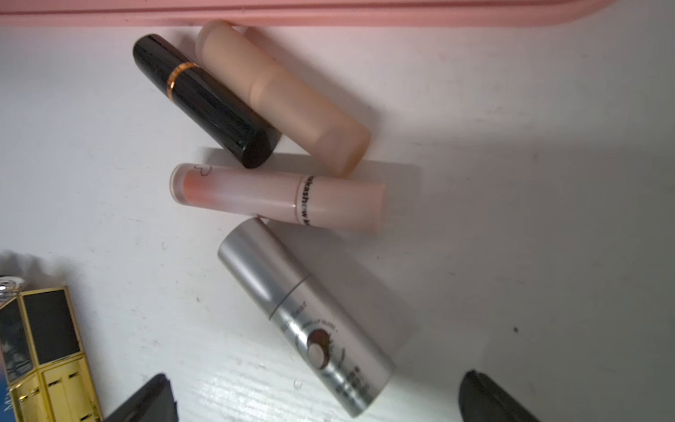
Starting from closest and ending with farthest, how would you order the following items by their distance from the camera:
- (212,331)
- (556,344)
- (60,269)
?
(556,344), (212,331), (60,269)

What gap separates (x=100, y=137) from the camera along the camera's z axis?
161 mm

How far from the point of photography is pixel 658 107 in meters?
0.104

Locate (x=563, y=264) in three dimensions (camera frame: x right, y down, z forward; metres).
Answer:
(0.076, 0.017, 0.107)

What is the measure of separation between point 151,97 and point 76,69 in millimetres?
61

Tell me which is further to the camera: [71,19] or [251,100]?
[71,19]

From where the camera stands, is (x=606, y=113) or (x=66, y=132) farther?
(x=66, y=132)

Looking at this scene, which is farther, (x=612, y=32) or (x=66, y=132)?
(x=66, y=132)

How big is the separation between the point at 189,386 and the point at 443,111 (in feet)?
0.522

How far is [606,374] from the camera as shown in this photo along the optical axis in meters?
0.103

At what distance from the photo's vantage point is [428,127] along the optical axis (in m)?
0.120

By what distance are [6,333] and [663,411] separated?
267 mm

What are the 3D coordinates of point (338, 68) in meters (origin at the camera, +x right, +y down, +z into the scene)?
(0.000, -0.056, 0.130)

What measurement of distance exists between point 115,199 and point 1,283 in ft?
0.255

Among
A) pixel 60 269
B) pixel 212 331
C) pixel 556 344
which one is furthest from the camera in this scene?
pixel 60 269

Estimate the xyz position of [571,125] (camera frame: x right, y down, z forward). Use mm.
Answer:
(79, -27, 109)

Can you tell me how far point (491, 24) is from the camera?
4.56 inches

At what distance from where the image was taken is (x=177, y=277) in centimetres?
14.3

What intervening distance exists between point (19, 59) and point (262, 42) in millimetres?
177

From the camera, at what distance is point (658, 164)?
103 mm

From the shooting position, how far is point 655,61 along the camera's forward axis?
0.345ft

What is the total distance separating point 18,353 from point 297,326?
147 mm

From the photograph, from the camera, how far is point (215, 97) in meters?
0.125
